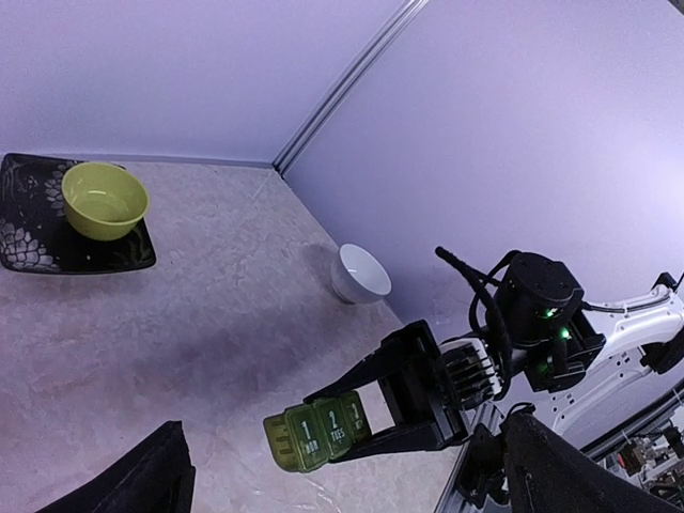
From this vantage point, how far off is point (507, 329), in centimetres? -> 28.1 cm, roughly.
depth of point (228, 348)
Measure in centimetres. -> I'd estimate 43.4 cm.
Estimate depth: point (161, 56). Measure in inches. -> The depth is 18.0 in.
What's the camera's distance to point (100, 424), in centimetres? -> Looks like 26.6 cm.
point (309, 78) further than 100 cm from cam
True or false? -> False.
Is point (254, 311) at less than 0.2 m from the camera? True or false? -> False.
